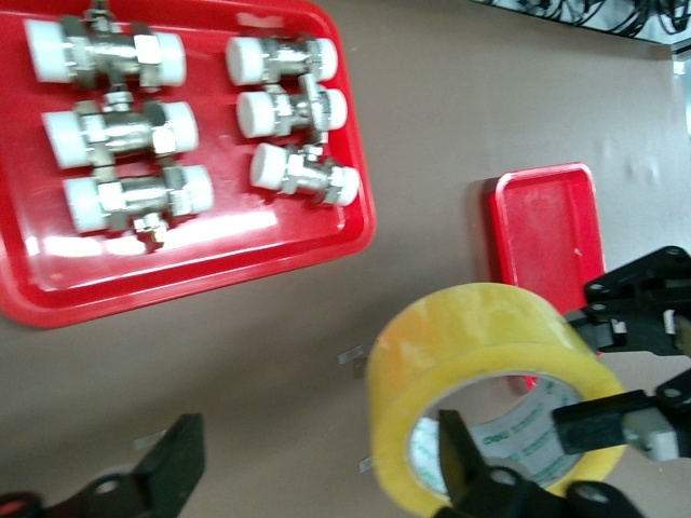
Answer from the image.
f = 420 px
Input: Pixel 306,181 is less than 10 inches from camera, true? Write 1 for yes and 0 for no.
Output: 0
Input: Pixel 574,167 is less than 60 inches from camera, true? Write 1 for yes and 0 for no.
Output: 1
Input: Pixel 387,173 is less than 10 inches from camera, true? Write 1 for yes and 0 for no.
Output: 0
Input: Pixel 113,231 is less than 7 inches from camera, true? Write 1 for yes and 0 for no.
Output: 0
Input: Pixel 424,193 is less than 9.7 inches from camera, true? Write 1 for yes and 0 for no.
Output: 0
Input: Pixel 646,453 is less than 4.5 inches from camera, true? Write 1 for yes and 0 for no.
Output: 0
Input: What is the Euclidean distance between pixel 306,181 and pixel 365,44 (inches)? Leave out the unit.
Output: 8.6
